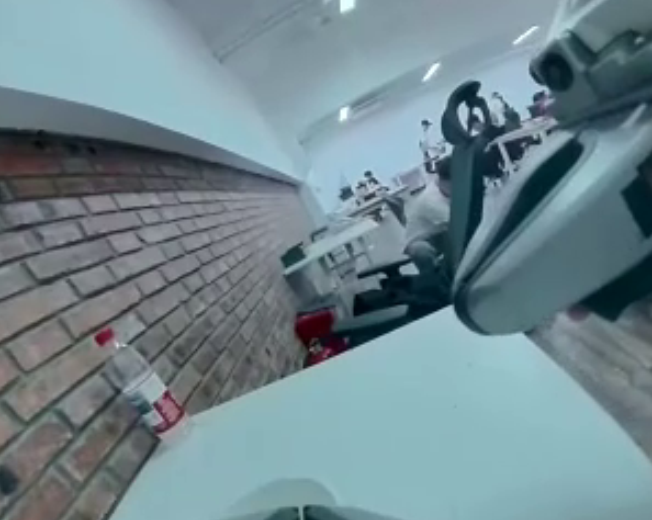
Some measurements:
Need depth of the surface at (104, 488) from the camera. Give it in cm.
About 34.5 centimeters

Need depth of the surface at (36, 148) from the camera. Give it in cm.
About 58.5 centimeters

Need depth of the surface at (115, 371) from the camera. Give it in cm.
About 43.5 centimeters

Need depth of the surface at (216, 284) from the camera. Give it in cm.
About 104.9 centimeters

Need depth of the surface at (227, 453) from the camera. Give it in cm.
About 37.9 centimeters

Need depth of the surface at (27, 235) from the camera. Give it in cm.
About 47.0 centimeters

